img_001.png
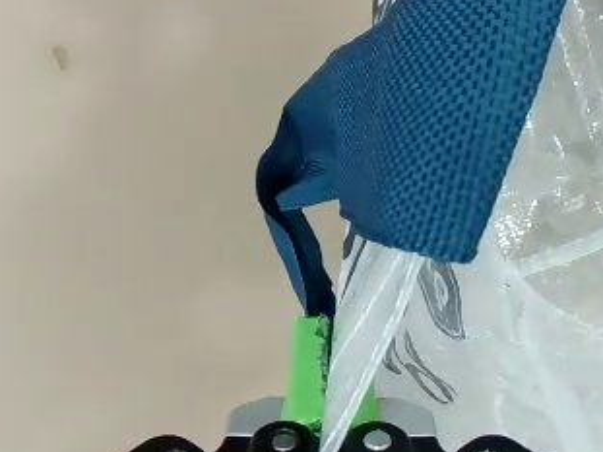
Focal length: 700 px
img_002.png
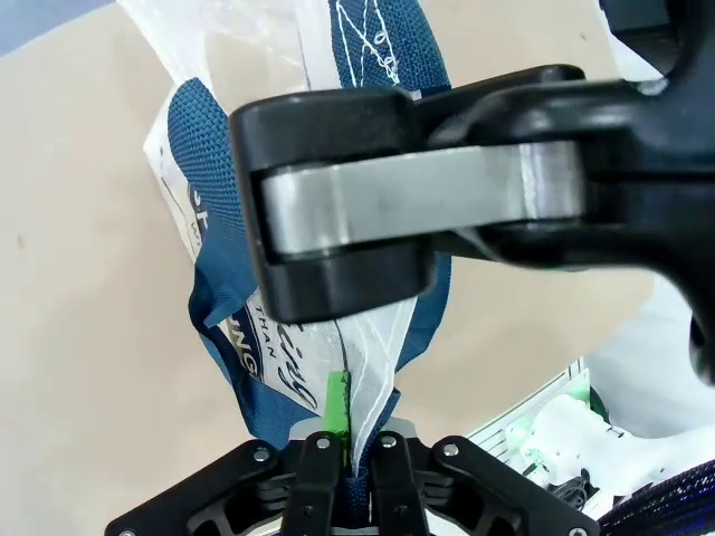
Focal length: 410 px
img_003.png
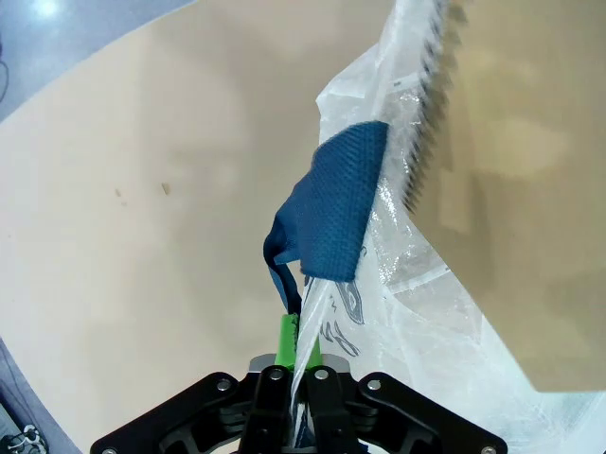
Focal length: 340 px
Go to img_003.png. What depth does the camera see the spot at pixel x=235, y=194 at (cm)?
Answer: About 35.7 cm
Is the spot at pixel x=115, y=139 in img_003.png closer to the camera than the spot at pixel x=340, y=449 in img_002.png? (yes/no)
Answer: No
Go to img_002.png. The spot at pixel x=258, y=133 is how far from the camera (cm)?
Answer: About 5.6 cm
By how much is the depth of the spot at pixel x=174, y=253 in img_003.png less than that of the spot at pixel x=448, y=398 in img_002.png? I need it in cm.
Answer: 9.9 cm
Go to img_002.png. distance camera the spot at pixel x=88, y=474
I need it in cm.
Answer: About 32.9 cm
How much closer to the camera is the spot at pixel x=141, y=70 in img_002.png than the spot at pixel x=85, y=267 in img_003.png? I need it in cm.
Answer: 5.5 cm
